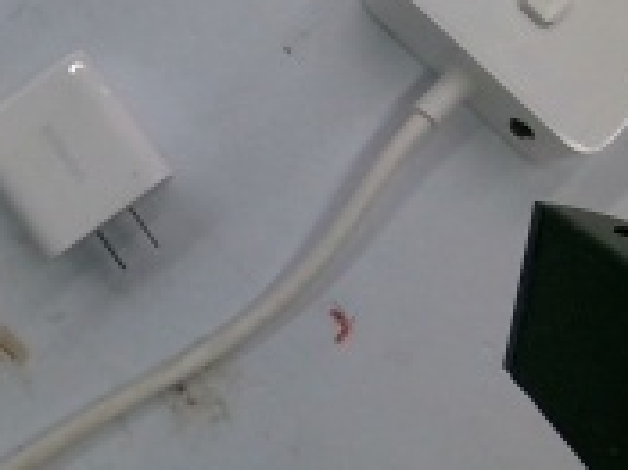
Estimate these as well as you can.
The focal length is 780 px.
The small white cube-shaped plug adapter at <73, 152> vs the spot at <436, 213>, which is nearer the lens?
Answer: The small white cube-shaped plug adapter at <73, 152>.
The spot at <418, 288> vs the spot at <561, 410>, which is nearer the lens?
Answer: The spot at <561, 410>.
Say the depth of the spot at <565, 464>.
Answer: 27.7 cm.
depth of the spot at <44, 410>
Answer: 24.7 cm.
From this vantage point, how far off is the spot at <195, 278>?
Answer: 25.7 cm.
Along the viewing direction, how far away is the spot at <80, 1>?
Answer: 25.3 cm.
